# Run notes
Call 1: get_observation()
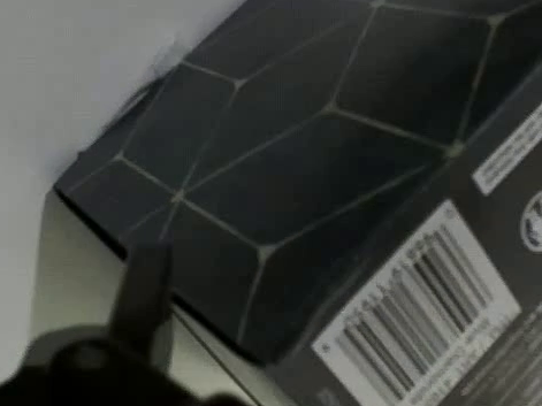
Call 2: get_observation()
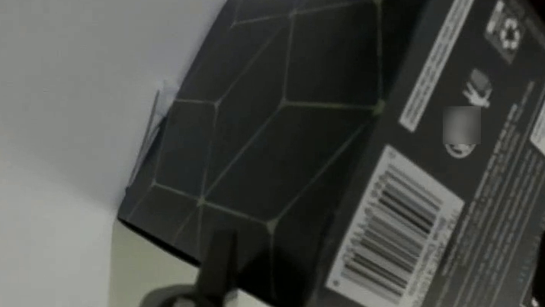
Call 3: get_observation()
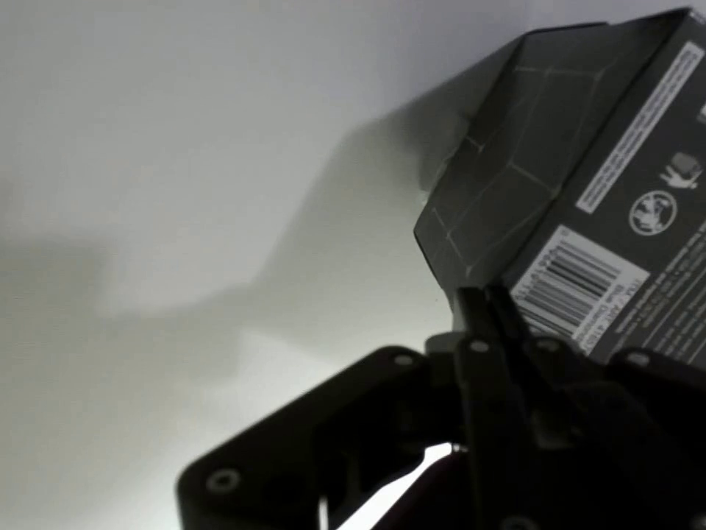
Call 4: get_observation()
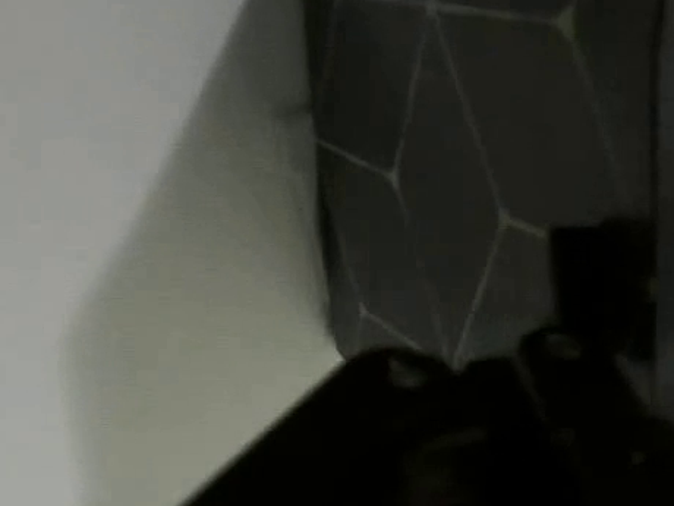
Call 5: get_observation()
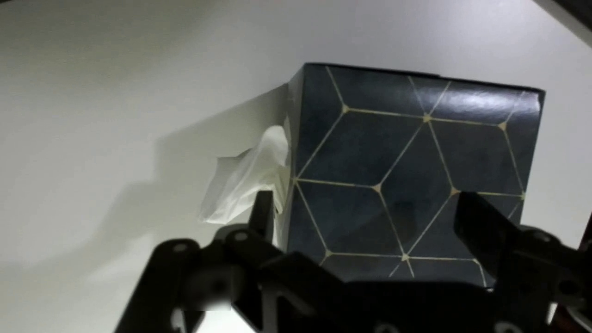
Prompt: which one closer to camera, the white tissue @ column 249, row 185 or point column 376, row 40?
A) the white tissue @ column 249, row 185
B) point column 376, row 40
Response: A

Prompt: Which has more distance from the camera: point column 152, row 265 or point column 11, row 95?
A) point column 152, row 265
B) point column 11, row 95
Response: B

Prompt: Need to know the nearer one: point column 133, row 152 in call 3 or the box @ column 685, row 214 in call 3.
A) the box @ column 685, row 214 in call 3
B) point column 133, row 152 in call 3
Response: A

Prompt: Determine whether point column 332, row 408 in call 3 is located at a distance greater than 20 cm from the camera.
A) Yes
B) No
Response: B

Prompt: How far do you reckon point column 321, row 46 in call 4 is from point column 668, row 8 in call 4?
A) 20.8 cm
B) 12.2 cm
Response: B

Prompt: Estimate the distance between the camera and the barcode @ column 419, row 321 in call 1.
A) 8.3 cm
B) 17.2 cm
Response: B

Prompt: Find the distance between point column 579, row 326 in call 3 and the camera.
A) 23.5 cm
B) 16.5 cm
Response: B

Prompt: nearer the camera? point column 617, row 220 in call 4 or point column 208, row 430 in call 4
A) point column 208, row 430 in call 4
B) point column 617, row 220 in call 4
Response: B

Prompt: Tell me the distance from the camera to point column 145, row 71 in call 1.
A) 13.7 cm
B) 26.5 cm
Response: B

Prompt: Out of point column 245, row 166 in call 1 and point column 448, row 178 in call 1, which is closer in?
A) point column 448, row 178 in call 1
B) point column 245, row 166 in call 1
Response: A

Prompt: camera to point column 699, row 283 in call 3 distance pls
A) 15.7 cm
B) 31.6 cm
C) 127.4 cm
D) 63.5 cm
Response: A

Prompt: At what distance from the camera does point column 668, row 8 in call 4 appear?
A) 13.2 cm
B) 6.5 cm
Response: A

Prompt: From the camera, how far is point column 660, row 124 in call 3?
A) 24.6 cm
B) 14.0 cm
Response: B

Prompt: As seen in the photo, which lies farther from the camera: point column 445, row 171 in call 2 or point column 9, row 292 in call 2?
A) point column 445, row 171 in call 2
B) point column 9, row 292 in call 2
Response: B

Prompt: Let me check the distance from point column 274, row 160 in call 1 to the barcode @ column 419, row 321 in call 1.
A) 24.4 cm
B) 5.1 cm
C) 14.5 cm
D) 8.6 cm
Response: B

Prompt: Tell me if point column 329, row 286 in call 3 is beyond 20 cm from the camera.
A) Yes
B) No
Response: A

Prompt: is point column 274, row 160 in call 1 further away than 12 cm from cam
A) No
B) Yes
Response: B

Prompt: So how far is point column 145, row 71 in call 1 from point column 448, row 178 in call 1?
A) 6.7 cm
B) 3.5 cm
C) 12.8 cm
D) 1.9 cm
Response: C

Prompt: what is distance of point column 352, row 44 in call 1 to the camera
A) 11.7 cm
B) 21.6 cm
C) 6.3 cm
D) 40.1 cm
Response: B

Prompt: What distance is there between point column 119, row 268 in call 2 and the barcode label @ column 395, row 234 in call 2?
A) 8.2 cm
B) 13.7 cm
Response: B

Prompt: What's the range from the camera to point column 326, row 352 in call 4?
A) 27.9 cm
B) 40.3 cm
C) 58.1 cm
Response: A

